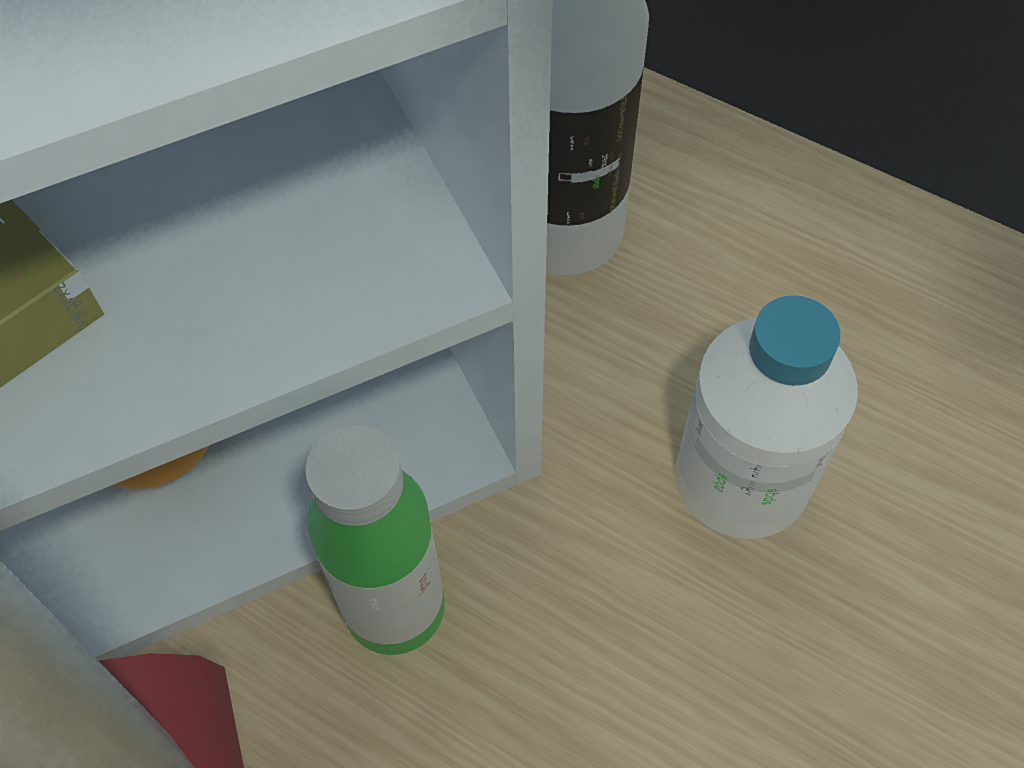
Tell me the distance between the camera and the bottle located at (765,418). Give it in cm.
43.2
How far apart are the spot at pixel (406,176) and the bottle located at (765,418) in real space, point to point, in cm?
15.6
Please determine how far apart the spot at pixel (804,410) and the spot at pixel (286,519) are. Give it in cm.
22.0
